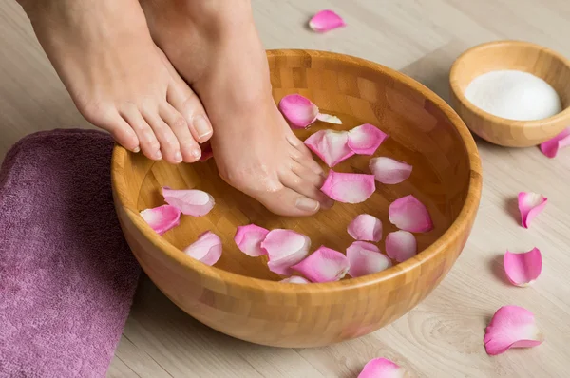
[request] For this image, determine the depth of pixel column 84, row 100.
(1) 993 mm (2) 1694 mm
[reply] (1)
[request] What's the depth of the pink rose petal @ column 511, row 330 in this frame?
(1) 1003 mm (2) 1987 mm (3) 7809 mm (4) 3939 mm
[reply] (1)
[request] Find the depth of pixel column 201, row 47.
(1) 711 mm (2) 1018 mm
[reply] (2)
